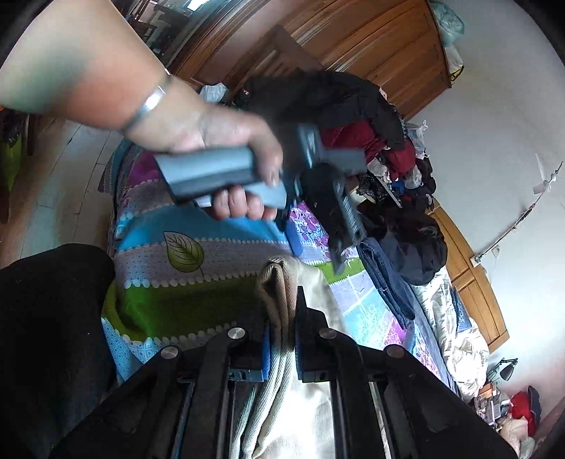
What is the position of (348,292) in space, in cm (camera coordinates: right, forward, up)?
(13.2, 41.4, -12.6)

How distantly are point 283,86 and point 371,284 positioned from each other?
1.03 m

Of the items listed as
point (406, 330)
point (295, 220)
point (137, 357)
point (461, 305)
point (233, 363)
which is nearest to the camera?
point (233, 363)

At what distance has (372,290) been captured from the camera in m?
0.55

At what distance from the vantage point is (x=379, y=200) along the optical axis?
1.46 meters

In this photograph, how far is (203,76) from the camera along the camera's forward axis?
98.5 cm

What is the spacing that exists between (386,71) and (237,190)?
1919mm

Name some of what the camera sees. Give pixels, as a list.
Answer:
- metal bangle [150,102]
- pants [308,407]

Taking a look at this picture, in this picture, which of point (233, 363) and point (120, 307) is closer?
point (233, 363)

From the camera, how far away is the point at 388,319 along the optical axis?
506 mm

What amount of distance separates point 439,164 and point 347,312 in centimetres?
215.3

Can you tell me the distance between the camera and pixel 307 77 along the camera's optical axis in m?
1.04

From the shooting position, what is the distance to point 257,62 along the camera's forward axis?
0.97 m

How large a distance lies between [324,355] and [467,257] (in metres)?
2.13

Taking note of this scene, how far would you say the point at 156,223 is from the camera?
19.0cm

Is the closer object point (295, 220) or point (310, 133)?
point (310, 133)

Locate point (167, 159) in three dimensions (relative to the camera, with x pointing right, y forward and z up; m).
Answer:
(-0.088, 0.147, 0.055)

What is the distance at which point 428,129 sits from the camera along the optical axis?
1814 millimetres
